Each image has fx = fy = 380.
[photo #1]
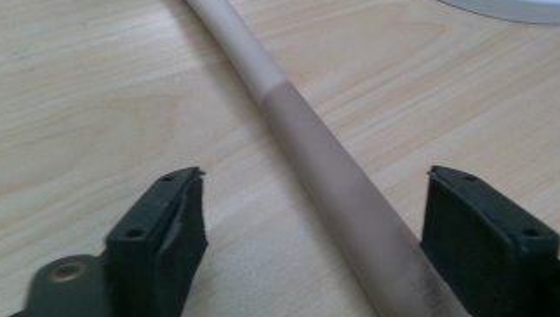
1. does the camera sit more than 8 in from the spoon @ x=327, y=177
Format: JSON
{"value": false}
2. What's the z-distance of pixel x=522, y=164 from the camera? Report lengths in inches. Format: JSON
{"value_in": 5.8}
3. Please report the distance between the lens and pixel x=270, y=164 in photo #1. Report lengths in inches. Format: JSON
{"value_in": 5.3}
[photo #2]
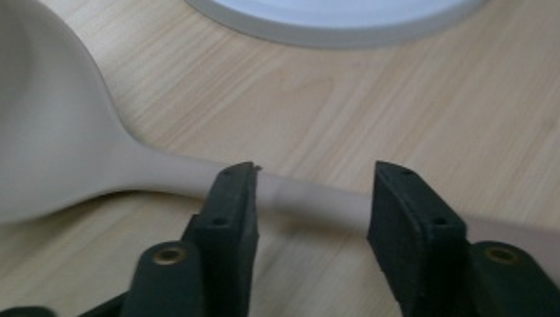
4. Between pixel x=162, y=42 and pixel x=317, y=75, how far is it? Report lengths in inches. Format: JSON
{"value_in": 3.0}
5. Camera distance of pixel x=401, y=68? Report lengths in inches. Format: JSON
{"value_in": 6.7}
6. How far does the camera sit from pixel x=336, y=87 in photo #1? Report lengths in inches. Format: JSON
{"value_in": 6.1}
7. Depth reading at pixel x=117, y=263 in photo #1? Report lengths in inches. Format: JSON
{"value_in": 2.5}
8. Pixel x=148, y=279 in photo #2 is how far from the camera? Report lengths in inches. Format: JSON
{"value_in": 2.5}
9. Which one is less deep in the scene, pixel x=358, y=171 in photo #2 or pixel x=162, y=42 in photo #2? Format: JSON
{"value": "pixel x=358, y=171 in photo #2"}
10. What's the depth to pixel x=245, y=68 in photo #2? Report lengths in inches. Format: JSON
{"value_in": 6.7}
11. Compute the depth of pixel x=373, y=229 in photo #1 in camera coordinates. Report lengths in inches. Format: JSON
{"value_in": 3.7}
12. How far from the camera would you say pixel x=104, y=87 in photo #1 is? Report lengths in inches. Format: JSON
{"value_in": 5.6}
